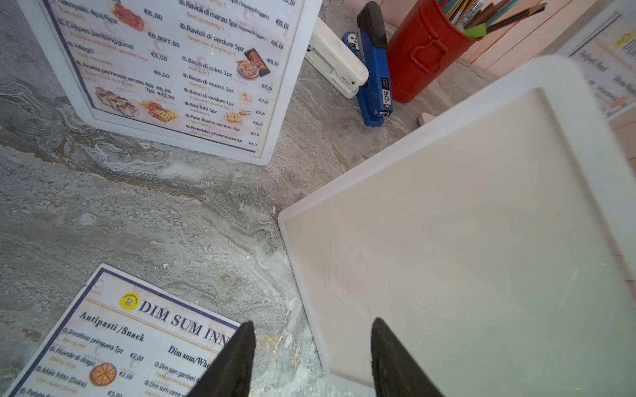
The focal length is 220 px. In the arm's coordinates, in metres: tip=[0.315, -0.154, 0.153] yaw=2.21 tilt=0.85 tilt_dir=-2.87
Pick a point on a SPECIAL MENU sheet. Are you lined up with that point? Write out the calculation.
SPECIAL MENU sheet: pixel (180, 65)
Going straight down, the gripper lands at: (259, 300)
Error right in the image ≈ -0.080 m
Error up in the image ≈ 0.158 m
Image right, in the arm's axes = (cos(yaw), sin(yaw)) = (cos(2.21), sin(2.21)) = (-0.597, 0.803)
Image up, in the arm's axes = (-sin(yaw), cos(yaw)) = (-0.803, -0.597)
Move = error right × image right + error up × image up = -0.080 × (-0.597, 0.803) + 0.158 × (-0.803, -0.597) = (-0.079, -0.159) m
Target = tip + move = (0.315, -0.154) + (-0.079, -0.159) = (0.236, -0.313) m
Distance to move = √((-0.079)² + (-0.159)²) = 0.178 m
Lined up (within 0.02 m)? 0.178 ≥ 0.02, so no
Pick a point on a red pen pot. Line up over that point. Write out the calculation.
Red pen pot: pixel (427, 44)
Going straight down, the gripper lands at: (259, 300)
Error right in the image ≈ 0.175 m
Error up in the image ≈ 0.281 m
Image right, in the arm's axes = (cos(yaw), sin(yaw)) = (cos(2.21), sin(2.21)) = (-0.597, 0.803)
Image up, in the arm's axes = (-sin(yaw), cos(yaw)) = (-0.803, -0.597)
Move = error right × image right + error up × image up = 0.175 × (-0.597, 0.803) + 0.281 × (-0.803, -0.597) = (-0.330, -0.027) m
Target = tip + move = (0.315, -0.154) + (-0.330, -0.027) = (-0.015, -0.181) m
Distance to move = √((-0.330)² + (-0.027)²) = 0.331 m
Already lined up (within 0.02 m)? 0.331 ≥ 0.02, so no
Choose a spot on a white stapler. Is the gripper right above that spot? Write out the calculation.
White stapler: pixel (330, 57)
Going straight down, the gripper lands at: (259, 300)
Error right in the image ≈ 0.068 m
Error up in the image ≈ 0.279 m
Image right, in the arm's axes = (cos(yaw), sin(yaw)) = (cos(2.21), sin(2.21)) = (-0.597, 0.803)
Image up, in the arm's axes = (-sin(yaw), cos(yaw)) = (-0.803, -0.597)
Move = error right × image right + error up × image up = 0.068 × (-0.597, 0.803) + 0.279 × (-0.803, -0.597) = (-0.265, -0.112) m
Target = tip + move = (0.315, -0.154) + (-0.265, -0.112) = (0.050, -0.266) m
Distance to move = √((-0.265)² + (-0.112)²) = 0.288 m
Lined up (within 0.02 m)? 0.288 ≥ 0.02, so no
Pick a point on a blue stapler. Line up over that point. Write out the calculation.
Blue stapler: pixel (367, 43)
Going straight down, the gripper lands at: (259, 300)
Error right in the image ≈ 0.119 m
Error up in the image ≈ 0.308 m
Image right, in the arm's axes = (cos(yaw), sin(yaw)) = (cos(2.21), sin(2.21)) = (-0.597, 0.803)
Image up, in the arm's axes = (-sin(yaw), cos(yaw)) = (-0.803, -0.597)
Move = error right × image right + error up × image up = 0.119 × (-0.597, 0.803) + 0.308 × (-0.803, -0.597) = (-0.318, -0.088) m
Target = tip + move = (0.315, -0.154) + (-0.318, -0.088) = (-0.003, -0.242) m
Distance to move = √((-0.318)² + (-0.088)²) = 0.330 m
Already lined up (within 0.02 m)? 0.330 ≥ 0.02, so no
